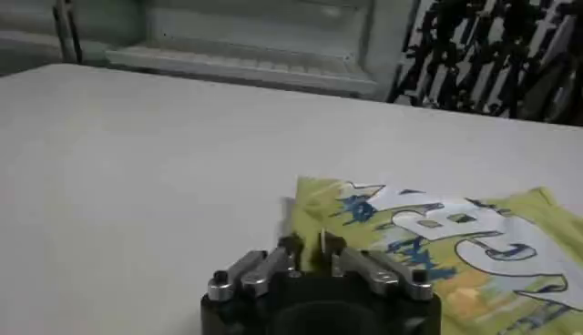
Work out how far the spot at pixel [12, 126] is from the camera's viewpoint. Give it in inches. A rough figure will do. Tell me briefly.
Close to 12 inches.

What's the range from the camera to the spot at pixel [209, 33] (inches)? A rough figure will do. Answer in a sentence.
I'd estimate 49 inches.

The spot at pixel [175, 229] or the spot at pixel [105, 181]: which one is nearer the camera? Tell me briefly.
the spot at pixel [175, 229]

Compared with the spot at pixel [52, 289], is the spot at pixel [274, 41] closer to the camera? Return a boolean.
false

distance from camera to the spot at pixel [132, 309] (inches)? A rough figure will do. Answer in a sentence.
It's about 6 inches away.

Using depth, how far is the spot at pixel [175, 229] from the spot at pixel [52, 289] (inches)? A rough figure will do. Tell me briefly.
Somewhere around 3 inches.

